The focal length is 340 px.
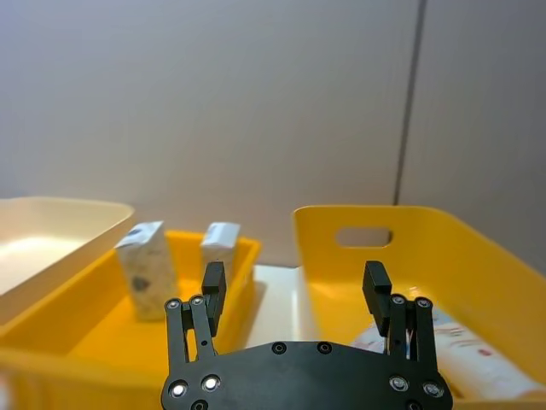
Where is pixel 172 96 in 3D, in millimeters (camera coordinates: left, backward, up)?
(143, -469, 152)

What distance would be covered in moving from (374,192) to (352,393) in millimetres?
385

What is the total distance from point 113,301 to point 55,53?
36.5 cm

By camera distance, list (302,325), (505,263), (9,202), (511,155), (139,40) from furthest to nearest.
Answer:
(9,202), (139,40), (511,155), (302,325), (505,263)

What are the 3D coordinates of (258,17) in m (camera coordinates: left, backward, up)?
(0.020, -0.416, 0.234)

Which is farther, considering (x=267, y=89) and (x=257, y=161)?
(x=257, y=161)

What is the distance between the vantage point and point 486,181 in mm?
431

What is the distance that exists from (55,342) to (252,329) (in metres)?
0.198

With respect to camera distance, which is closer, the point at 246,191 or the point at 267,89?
the point at 267,89

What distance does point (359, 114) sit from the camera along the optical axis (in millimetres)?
433

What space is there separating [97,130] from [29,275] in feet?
0.769

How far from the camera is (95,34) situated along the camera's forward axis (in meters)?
0.459

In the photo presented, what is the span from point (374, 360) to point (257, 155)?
388 millimetres

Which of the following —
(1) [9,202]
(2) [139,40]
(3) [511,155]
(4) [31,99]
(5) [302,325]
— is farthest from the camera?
(1) [9,202]

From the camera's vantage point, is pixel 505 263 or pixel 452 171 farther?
pixel 452 171

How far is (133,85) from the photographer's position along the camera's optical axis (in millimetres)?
474

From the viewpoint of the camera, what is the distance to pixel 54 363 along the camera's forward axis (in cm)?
24.0

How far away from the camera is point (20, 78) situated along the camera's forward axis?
0.502m

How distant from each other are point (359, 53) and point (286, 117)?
120 mm

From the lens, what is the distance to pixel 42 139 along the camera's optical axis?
0.533 metres

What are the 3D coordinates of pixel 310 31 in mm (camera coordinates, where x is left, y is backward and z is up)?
(-45, -411, 214)

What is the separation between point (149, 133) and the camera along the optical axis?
1.623ft

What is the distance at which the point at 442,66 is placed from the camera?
0.398m
